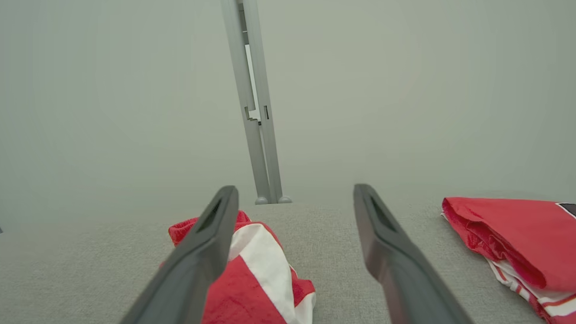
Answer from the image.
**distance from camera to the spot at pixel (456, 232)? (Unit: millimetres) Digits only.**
371

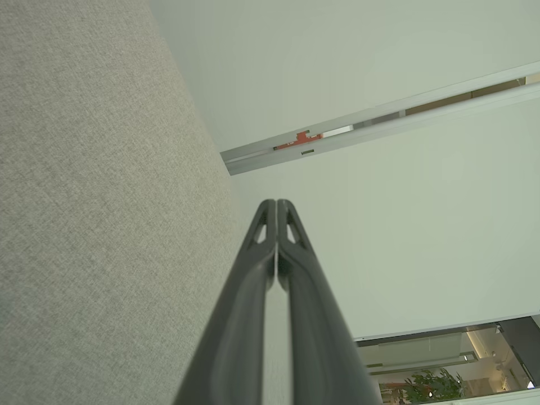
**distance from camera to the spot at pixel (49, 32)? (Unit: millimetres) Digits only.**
182

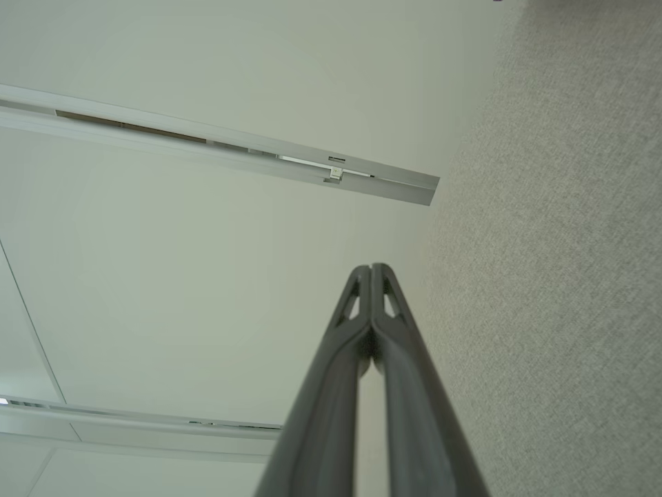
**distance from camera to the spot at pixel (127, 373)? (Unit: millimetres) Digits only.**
1135

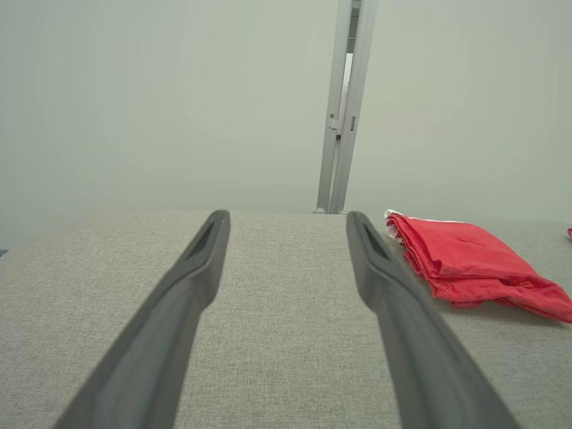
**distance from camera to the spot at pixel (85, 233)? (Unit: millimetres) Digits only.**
418

